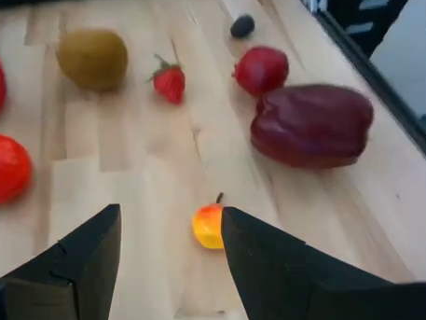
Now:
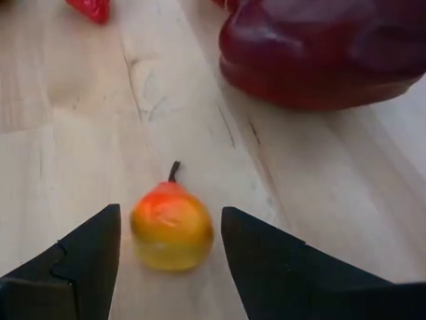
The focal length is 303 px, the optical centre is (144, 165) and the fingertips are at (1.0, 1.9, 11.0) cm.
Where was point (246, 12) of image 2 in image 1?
[266, 116]
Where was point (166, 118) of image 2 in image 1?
[216, 167]
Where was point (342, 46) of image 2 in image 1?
[316, 138]
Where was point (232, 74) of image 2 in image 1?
[257, 145]
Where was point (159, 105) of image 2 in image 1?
[213, 159]
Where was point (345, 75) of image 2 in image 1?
[319, 153]
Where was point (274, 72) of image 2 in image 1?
[281, 147]
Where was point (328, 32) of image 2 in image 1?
[308, 130]
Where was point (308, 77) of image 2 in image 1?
[299, 152]
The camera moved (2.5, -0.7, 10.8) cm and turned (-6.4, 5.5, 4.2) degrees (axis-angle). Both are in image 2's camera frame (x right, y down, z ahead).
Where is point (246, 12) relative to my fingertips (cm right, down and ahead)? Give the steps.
Same point in image 1: (266, 116)
Lens distortion: small
Corrected for the turn = (266, 116) rotated by (6.4, -5.5, -4.2) degrees = (231, 75)
Parallax in y = 75 − 12 = 63 px
Pixels from centre = 75 − 165 = -90 px
Depth = (focal length × move down − pixels from centre × move ahead) ÷ parallax = (303 × (-0.7) − (-90) × 10.8) ÷ 63 = (-212.1 − (-972)) ÷ 63 = 759.9 ÷ 63 = 12.1 cm
Right of the camera = (x − centre x) × depth ÷ focal length = (246 − 144) × 12.1 ÷ 303 = 4.1 cm
Down from the camera = (y − centre y) × depth ÷ focal length = (12 − 165) × 12.1 ÷ 303 = -6.1 cm
Offset = (right, down, depth) − fingertips = (4.1, -6.1, 12.1) − (1.0, 1.9, 11.0) = (3.1, -8.0, 1.1) cm
Between the fingers? no
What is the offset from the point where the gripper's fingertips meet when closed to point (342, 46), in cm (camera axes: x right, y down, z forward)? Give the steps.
Same point in image 1: (316, 138)
Lens distortion: small
Corrected for the turn = (316, 138) rotated by (6.4, -5.5, -4.2) degrees = (279, 94)
Parallax in x = 279 − 342 = -63 px
Pixels from centre = 279 − 144 = 135 px
Depth = (focal length × move right − pixels from centre × move ahead) ÷ parallax = (303 × 2.5 − 135 × 10.8) ÷ (-63) = (757.5 − 1458) ÷ (-63) = -700.5 ÷ (-63) = 11.1 cm
Right of the camera ≈ 7.4 cm
Down from the camera ≈ -4.4 cm
Offset = (right, down, depth) − fingertips = (7.4, -4.4, 11.1) − (1.0, 1.9, 11.0) = (6.4, -6.3, 0.1) cm
Between the fingers? no
